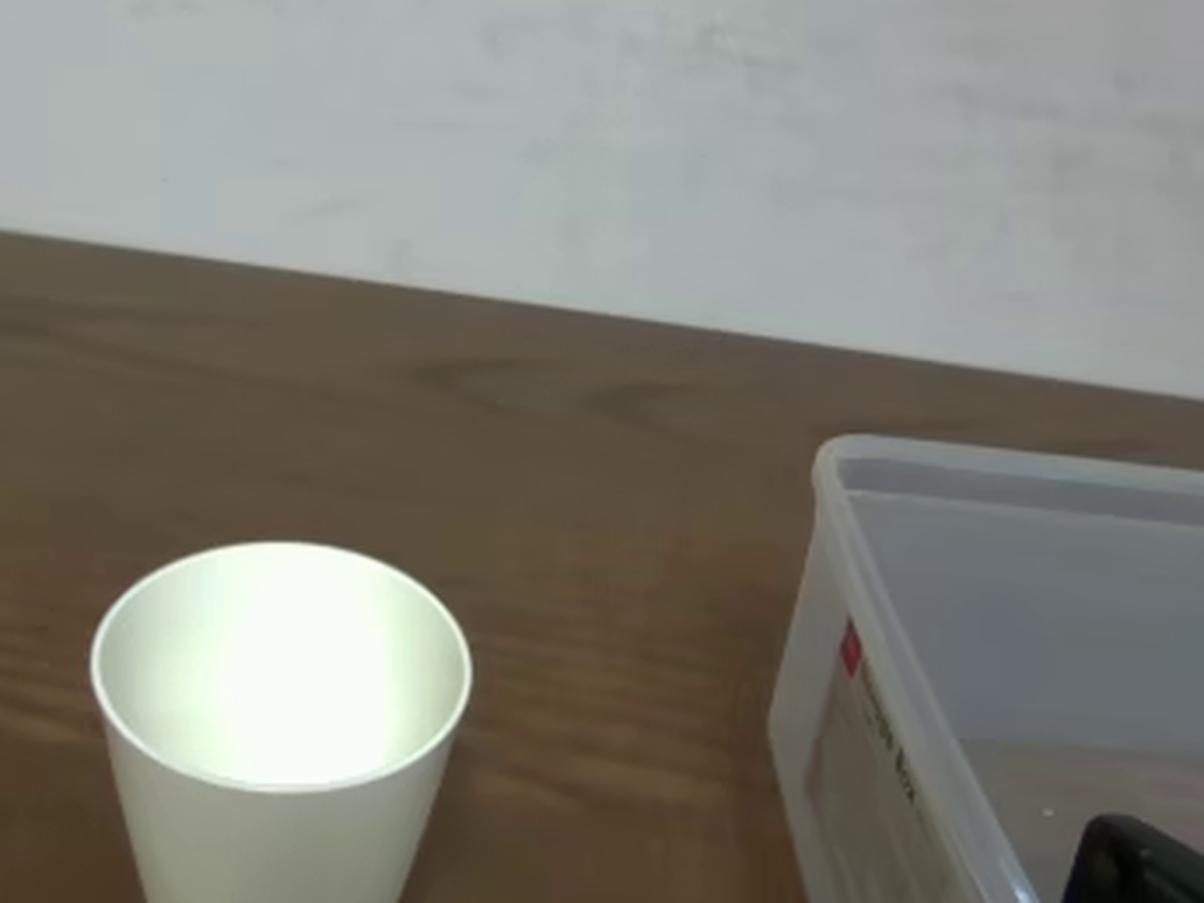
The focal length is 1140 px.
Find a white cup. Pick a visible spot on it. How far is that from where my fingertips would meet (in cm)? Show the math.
Where the fingertips would meet: pixel (493, 877), depth ≈ 9.5 cm
White cup: pixel (281, 666), depth ≈ 27.4 cm
Forward = object depth - fingertip depth = 27.4 - 9.5 = 17.9 cm
Right of the fingertips ≈ -5.3 cm
Down from the fingertips ≈ 1.2 cm
Total distance = √(forward² + right² + down²) = √(17.9² + (-5.3)² + 1.2²) = 18.7 cm
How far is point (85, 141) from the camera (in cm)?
56.6
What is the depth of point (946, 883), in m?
0.206
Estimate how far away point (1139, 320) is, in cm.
58.7
